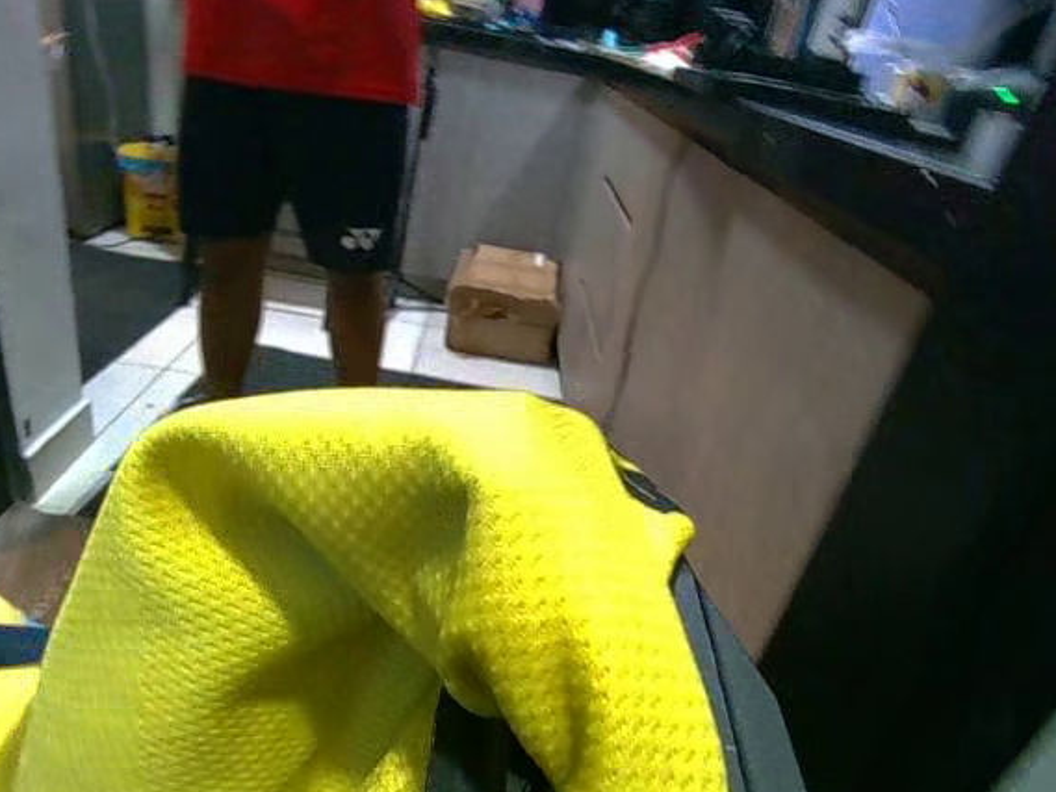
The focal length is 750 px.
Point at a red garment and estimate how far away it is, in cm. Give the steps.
Position in the image: (349, 47)
Opposite edges: (186, 50), (418, 50)
Apparent size = 418 - 186 = 232 px
Physical size ~ 31.1 cm
Distance from the camera = focal length * physical size / apparent size = 750 * 31.1 / 232 = 100.5 cm
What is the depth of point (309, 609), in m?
0.081
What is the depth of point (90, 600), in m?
0.086
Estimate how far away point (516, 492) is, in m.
0.063
